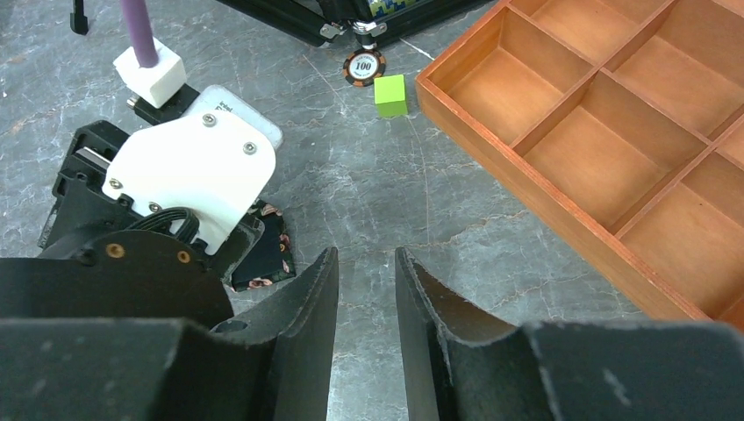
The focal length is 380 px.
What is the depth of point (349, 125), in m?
0.338
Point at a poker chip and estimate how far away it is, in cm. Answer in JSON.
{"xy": [365, 61], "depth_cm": 34.8}
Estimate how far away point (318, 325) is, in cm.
9.2
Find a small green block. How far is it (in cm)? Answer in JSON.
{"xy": [391, 104], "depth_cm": 31.3}
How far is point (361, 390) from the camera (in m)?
0.279
